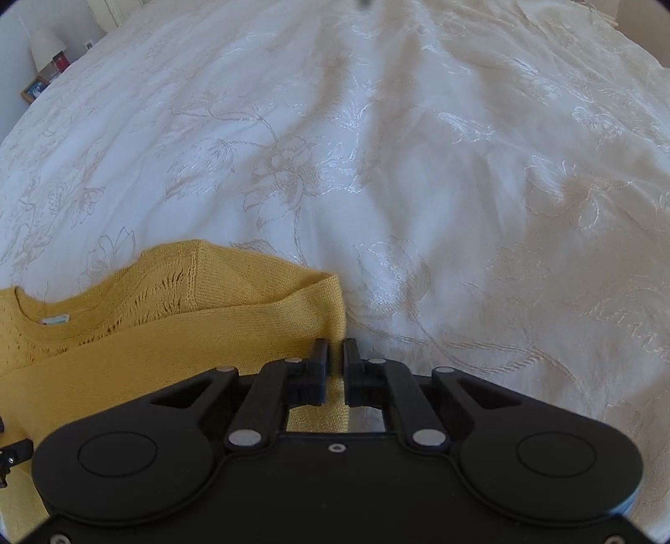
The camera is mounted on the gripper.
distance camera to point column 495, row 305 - 5.2 in
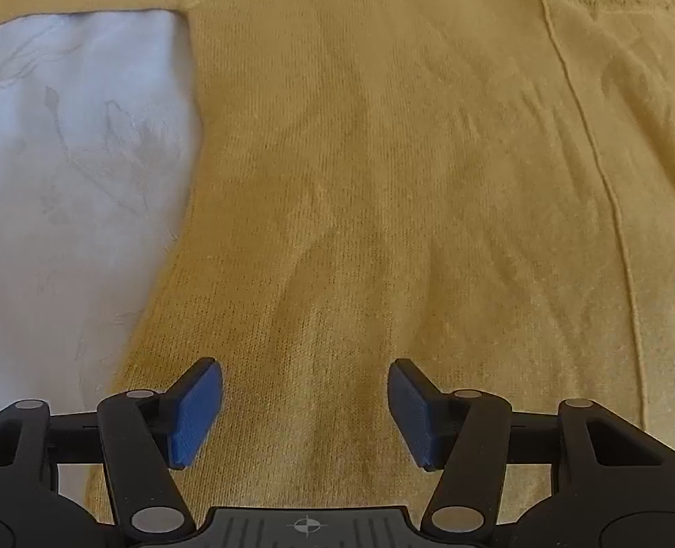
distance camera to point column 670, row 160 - 8.9 in
